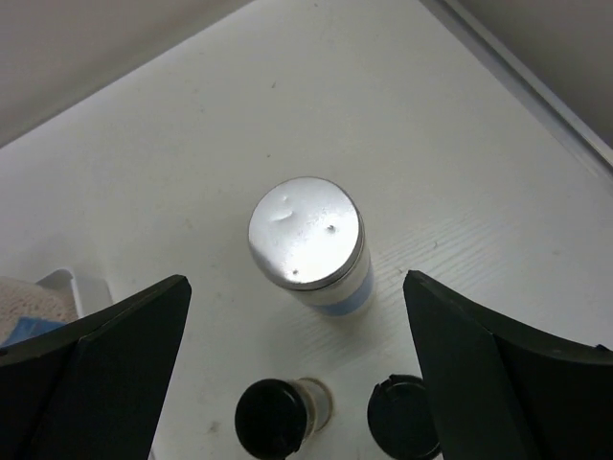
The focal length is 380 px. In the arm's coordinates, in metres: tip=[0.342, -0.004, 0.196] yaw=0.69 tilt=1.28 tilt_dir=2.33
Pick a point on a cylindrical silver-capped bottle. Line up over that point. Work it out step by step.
Cylindrical silver-capped bottle: pixel (308, 240)
Going straight down, the gripper lands at: (356, 338)
Gap right in the image ≈ -0.001 m
Gap up in the image ≈ 0.028 m
Image right, in the arm's axes = (cos(yaw), sin(yaw)) = (cos(0.69), sin(0.69)) = (0.771, 0.637)
Image up, in the arm's axes = (-sin(yaw), cos(yaw)) = (-0.637, 0.771)
Move = gap right · image right + gap up · image up = -0.001 · (0.771, 0.637) + 0.028 · (-0.637, 0.771) = (-0.019, 0.021) m
Target = tip + move = (0.342, -0.004) + (-0.019, 0.021) = (0.323, 0.017) m
Length of the move = √((-0.019)² + 0.021²) = 0.028 m
Lined up before moving (within 0.02 m)? 0.028 ≥ 0.02, so no
